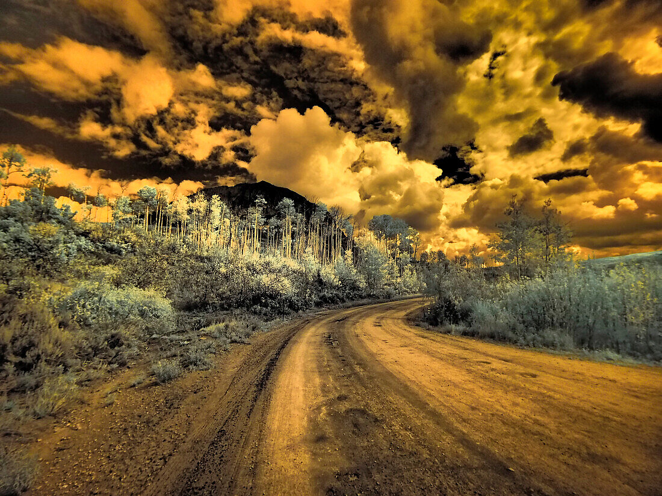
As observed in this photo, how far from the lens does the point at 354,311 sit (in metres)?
22.0

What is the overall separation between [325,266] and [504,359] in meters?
31.7

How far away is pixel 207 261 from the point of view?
901 inches

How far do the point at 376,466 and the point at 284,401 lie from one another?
93.1 inches

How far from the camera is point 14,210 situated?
10234 millimetres

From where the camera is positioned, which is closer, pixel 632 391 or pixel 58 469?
pixel 58 469

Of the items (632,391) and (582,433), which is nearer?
(582,433)

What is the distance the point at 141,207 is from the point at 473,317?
85.1 meters

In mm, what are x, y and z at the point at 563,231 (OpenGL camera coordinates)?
(17701, 1240, -19375)

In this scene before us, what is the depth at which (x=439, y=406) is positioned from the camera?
427 cm

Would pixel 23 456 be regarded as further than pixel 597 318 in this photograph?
No

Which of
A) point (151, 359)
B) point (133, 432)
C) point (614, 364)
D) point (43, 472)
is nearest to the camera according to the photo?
point (43, 472)

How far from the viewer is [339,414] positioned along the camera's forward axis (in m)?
4.20

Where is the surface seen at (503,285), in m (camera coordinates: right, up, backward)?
(9.10, -2.00, -13.40)

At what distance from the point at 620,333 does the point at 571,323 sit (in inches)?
53.8

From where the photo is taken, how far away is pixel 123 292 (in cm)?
973

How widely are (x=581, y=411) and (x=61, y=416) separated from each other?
340 inches

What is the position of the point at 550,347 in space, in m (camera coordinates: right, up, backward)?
(6.92, -3.14, -7.98)

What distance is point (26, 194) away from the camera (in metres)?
11.9

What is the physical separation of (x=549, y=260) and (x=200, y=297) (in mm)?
23308

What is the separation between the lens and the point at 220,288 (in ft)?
59.7

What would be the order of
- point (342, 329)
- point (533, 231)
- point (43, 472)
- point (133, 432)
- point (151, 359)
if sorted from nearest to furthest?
point (43, 472) → point (133, 432) → point (151, 359) → point (342, 329) → point (533, 231)

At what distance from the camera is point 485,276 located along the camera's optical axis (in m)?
16.2
